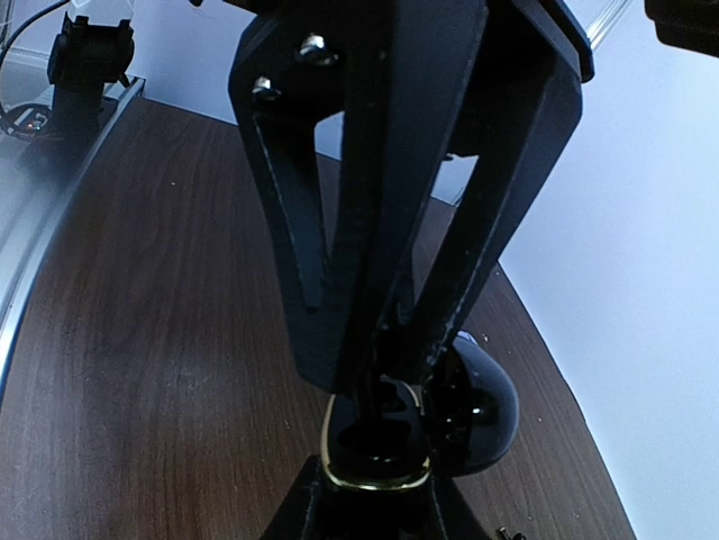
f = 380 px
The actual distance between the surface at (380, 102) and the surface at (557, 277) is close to 70 centimetres.
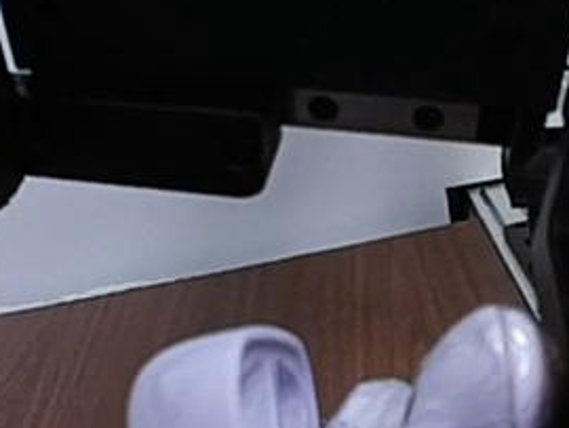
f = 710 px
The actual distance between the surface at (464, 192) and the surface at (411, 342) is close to 26 centimetres.
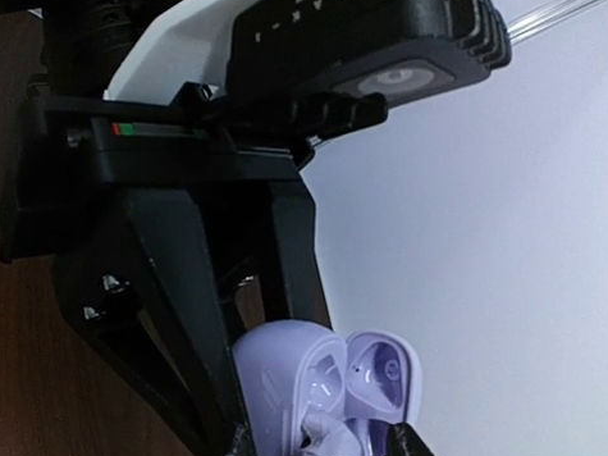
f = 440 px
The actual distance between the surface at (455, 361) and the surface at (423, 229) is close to 23 centimetres.
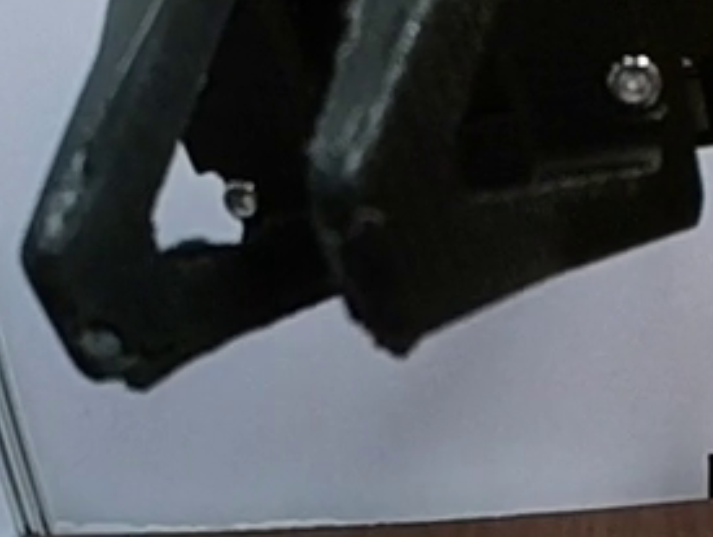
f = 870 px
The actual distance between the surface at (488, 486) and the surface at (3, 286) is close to 53 centimetres.
